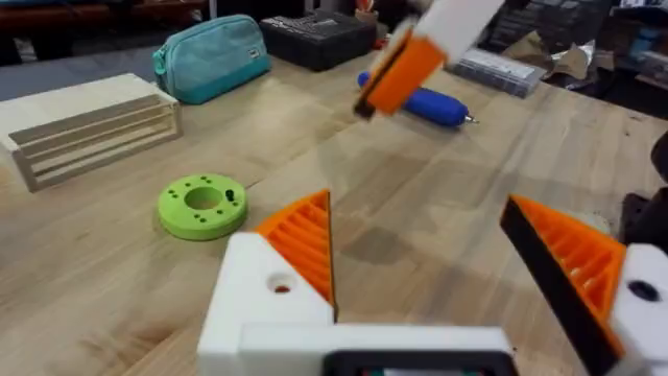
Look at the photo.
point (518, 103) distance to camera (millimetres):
752
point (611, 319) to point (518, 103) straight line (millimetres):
711
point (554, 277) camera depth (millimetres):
161
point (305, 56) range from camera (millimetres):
746
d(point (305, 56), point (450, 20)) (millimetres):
536
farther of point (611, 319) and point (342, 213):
point (342, 213)
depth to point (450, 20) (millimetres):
248
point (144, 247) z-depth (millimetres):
360
